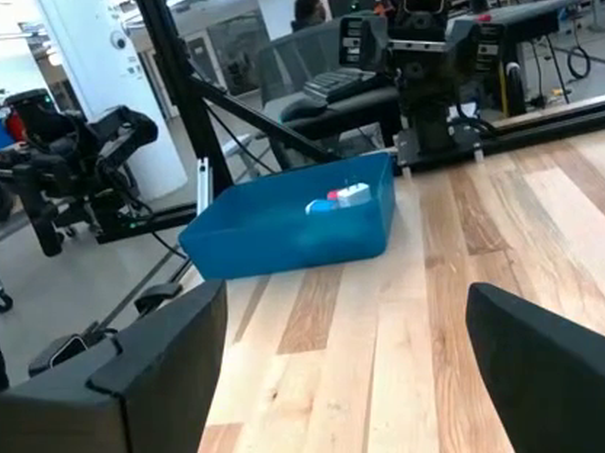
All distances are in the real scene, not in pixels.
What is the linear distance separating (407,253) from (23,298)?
3.20 meters

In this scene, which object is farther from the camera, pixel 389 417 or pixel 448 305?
pixel 448 305

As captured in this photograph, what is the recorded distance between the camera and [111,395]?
5.8cm

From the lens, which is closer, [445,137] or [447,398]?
[447,398]

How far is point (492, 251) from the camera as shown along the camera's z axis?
46.0 cm

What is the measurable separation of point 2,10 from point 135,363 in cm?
526.1

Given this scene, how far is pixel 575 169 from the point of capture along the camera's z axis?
1.868 ft

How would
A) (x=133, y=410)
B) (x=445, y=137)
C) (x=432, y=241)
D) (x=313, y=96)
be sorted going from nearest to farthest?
1. (x=133, y=410)
2. (x=432, y=241)
3. (x=445, y=137)
4. (x=313, y=96)

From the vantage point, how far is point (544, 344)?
0.08 metres

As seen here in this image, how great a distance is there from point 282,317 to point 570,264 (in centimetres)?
26.5

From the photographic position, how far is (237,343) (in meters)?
0.45

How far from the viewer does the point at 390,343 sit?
1.254ft

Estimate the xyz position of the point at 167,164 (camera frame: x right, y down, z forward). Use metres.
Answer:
(-1.257, -0.579, 4.404)

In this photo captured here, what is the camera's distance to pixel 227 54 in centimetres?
455.2

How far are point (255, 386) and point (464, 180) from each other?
1.360 ft

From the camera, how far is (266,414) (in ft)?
1.15

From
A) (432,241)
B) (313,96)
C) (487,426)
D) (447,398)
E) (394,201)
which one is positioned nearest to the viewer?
(487,426)

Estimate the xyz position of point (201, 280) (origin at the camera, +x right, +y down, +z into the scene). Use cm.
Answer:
(-13.0, 7.0, 61.0)

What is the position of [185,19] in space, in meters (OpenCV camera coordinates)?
(-1.116, -1.976, 4.454)

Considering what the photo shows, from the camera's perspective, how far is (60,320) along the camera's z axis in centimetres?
254.0

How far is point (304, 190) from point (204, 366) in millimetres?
611

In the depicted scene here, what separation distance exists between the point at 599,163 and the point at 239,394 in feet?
1.63

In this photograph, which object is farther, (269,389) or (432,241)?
(432,241)
